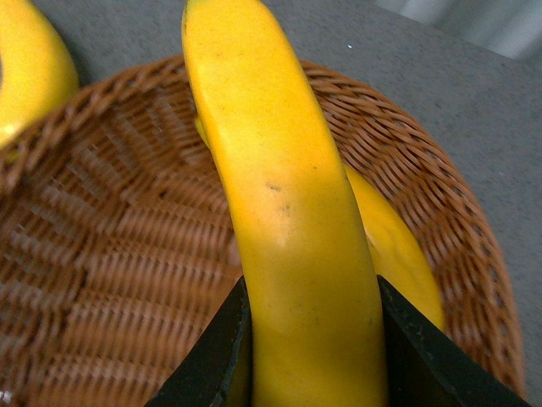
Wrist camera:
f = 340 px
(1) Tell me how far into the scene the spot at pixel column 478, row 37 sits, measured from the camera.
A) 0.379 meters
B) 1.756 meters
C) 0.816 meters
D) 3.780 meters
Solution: A
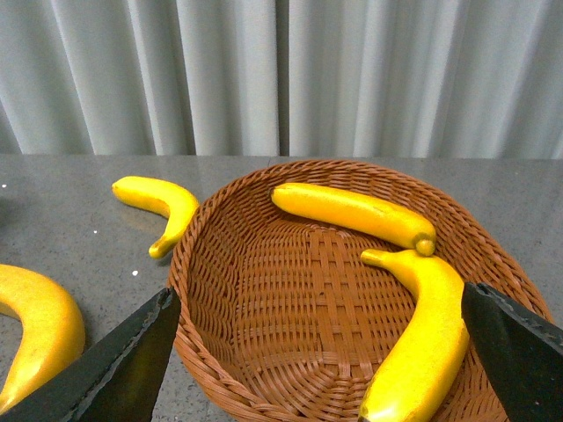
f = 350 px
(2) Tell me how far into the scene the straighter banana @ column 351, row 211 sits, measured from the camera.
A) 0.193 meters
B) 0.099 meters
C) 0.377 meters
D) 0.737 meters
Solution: C
